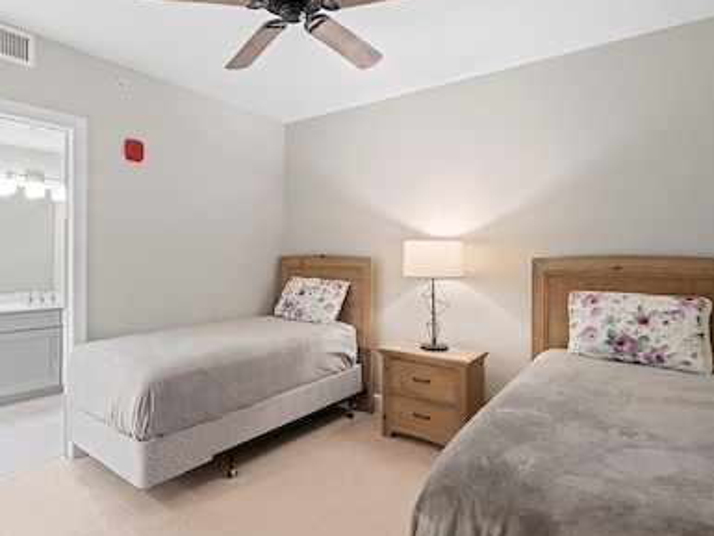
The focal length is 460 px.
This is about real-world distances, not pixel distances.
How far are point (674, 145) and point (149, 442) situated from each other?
3283mm

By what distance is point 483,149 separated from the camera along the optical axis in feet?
11.1

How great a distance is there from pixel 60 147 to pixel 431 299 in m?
3.99

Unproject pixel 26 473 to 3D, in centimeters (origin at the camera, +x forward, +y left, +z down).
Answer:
(255, 194, 120)

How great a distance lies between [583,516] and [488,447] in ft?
1.06

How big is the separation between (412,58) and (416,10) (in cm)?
59

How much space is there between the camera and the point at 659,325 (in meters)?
2.55

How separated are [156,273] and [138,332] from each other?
45cm

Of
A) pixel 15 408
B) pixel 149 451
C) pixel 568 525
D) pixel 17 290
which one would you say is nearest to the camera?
pixel 568 525

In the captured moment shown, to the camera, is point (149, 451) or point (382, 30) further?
point (382, 30)

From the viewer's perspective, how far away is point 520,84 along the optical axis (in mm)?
3215

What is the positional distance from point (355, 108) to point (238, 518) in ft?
10.5

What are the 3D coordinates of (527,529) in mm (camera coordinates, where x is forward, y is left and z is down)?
(1140, -384, 600)

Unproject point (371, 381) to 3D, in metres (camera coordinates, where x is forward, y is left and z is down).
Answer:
(3.86, -0.09, 0.92)

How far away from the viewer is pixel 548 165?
10.3 feet

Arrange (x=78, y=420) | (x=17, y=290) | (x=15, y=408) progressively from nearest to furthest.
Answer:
(x=78, y=420), (x=15, y=408), (x=17, y=290)

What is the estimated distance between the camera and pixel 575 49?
2.99m

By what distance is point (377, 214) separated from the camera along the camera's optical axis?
389 cm

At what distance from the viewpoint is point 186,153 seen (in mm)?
3491

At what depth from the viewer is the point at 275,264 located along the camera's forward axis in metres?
4.42

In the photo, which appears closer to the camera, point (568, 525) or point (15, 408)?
point (568, 525)

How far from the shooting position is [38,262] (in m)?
4.39
